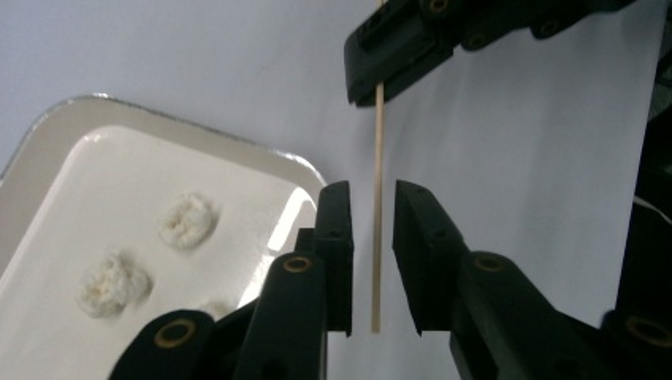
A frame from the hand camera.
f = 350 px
Prompt: Depth to the point at (539, 19), please.
Response: 0.111m.

Prompt: Determine the distance from the point at (297, 209) to the point at (94, 65).
Response: 0.141m.

Prompt: So how far away from us is the point at (622, 54) in this picture?
Response: 0.174m.

Prompt: Depth estimate for the point at (297, 209), please.
Response: 0.162m.

Prompt: How far is the point at (534, 201) from where the picture was taken?
Response: 0.160m.

Prompt: Give me the range from the camera to the point at (94, 65).
Response: 0.187m.

